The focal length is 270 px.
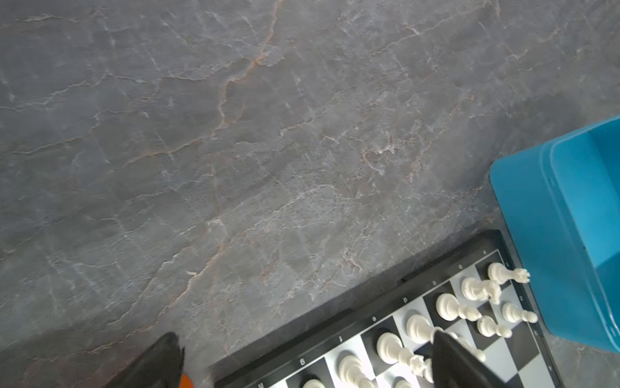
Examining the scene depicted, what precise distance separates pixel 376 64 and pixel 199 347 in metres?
0.282

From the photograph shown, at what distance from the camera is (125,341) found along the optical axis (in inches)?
7.22

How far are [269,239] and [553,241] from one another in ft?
0.842

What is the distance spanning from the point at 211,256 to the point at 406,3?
1.048 feet

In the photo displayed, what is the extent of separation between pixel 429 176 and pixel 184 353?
0.254 m

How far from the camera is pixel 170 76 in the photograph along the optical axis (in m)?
0.220

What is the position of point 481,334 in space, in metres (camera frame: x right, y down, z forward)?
(0.150, 0.115, 0.238)

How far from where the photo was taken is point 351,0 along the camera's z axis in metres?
0.281

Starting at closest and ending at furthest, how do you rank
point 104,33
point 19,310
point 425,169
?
point 19,310 < point 104,33 < point 425,169

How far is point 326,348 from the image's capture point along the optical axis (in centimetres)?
20.1

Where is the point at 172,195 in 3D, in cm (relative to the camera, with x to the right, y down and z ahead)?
(-10.5, 0.1, 20.6)

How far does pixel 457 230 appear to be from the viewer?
10.58 inches

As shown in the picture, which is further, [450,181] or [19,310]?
[450,181]

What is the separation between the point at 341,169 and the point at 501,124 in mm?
207

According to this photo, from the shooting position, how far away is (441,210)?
268mm

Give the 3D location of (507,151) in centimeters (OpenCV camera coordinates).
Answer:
(22.2, -4.5, 30.4)

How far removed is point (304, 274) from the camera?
0.222m

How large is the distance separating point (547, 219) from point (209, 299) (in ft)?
0.984

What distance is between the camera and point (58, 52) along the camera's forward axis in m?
0.201

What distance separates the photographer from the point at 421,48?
0.968 ft

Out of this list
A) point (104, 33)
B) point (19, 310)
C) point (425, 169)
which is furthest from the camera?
point (425, 169)

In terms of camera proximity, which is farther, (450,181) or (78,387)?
(450,181)

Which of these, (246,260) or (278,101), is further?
(278,101)
